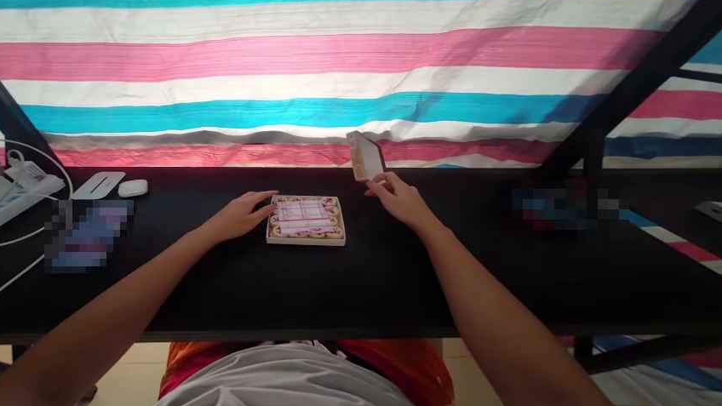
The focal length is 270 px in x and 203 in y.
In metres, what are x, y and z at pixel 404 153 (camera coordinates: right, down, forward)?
(0.093, -0.145, 0.625)

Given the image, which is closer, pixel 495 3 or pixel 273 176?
pixel 495 3

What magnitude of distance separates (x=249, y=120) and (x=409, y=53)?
1.008ft

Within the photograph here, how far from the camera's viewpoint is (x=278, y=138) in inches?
20.06

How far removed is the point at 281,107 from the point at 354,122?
5.82 inches

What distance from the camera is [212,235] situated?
34.4 centimetres

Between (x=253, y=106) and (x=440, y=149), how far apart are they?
41.7 cm

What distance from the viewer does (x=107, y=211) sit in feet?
1.233

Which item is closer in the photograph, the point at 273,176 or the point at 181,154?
the point at 181,154

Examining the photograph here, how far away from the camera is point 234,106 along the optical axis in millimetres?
423

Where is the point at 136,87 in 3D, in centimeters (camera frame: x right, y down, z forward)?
(-35.7, -24.4, 32.9)

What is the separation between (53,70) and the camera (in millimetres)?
274

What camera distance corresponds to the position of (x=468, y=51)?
17.96 inches

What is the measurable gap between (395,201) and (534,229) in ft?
0.884

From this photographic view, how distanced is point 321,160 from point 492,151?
38.9 cm

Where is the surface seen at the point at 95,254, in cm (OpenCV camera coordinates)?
(-38.1, 10.8, 33.3)

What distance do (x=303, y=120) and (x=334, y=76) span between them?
11.8 cm

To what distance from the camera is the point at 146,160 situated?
492 millimetres

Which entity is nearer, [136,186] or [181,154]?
[136,186]

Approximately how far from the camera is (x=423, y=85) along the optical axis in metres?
0.495

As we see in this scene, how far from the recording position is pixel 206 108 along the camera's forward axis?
1.347 ft
